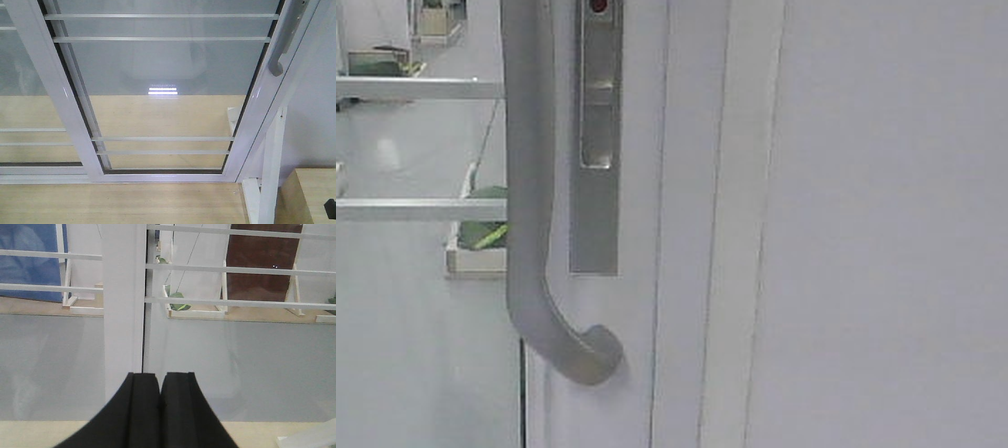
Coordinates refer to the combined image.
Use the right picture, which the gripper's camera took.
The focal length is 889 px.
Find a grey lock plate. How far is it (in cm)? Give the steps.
Location: (595, 100)
Edge pixels: (577, 97), (620, 97)
Span in pixels = 620 − 577 = 43 px
True span ≈ 2.3 cm
Depth = focal length × true span / span in pixels = 889 × 2.3 / 43 = 47.6 cm
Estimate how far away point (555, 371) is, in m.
0.538
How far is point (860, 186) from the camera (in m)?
0.510
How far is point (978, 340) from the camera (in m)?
0.560
